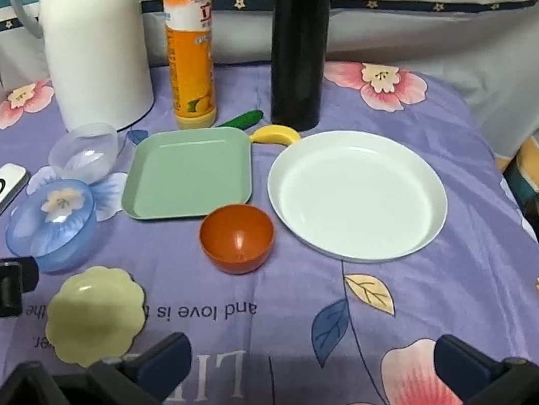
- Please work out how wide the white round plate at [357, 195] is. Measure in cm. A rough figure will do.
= 19
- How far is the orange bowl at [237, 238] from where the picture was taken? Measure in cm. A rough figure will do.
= 34
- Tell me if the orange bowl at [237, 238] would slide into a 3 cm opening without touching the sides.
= Nope
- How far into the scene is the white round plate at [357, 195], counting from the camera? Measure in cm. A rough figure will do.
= 40
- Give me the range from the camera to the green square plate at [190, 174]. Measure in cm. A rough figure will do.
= 40
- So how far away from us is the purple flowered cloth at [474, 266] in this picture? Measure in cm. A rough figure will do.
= 35
